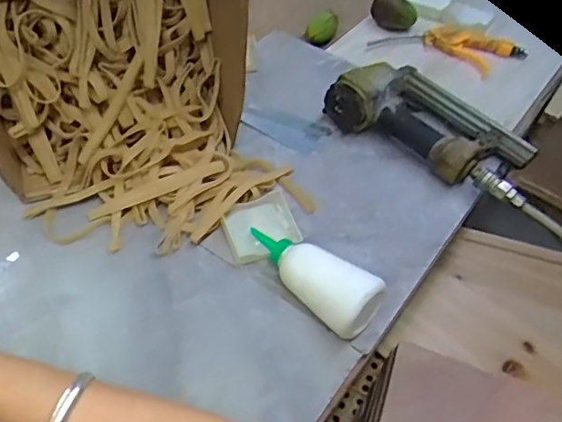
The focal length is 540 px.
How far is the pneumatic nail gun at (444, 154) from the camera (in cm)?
69.6
